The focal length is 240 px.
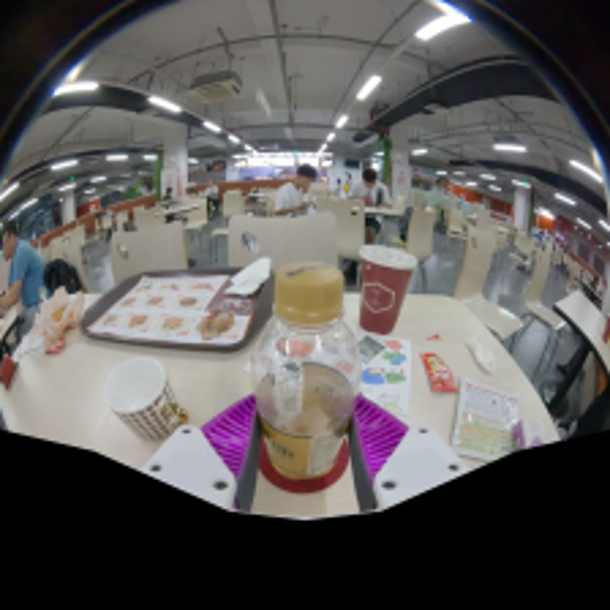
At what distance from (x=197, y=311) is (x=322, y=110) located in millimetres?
6964

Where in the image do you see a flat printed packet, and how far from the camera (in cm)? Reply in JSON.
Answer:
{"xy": [486, 418], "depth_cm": 20.3}

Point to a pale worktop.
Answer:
(83, 382)

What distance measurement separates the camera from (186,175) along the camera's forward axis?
5630mm

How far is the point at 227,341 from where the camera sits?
0.337m

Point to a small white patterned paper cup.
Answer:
(142,404)

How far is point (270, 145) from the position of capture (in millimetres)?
6708

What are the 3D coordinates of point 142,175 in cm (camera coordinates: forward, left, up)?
(511.0, 500.0, 391.8)

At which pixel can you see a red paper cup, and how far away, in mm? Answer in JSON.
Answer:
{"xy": [385, 287], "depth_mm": 327}

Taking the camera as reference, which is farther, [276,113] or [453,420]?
[276,113]

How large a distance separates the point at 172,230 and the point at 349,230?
1.207m

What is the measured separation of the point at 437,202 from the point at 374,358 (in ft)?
23.348

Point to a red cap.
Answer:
(306, 477)

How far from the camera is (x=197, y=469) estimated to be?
0.062 meters

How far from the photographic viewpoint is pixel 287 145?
6.762 metres

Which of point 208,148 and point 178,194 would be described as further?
point 208,148

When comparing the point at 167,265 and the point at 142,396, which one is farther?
the point at 167,265

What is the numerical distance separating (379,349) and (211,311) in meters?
0.293

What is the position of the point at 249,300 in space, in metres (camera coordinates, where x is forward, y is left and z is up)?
(0.445, 0.109, 0.005)

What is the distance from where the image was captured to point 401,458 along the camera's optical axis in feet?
0.232

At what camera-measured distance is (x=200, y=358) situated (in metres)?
0.310

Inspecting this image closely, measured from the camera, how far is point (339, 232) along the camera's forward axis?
1.609m
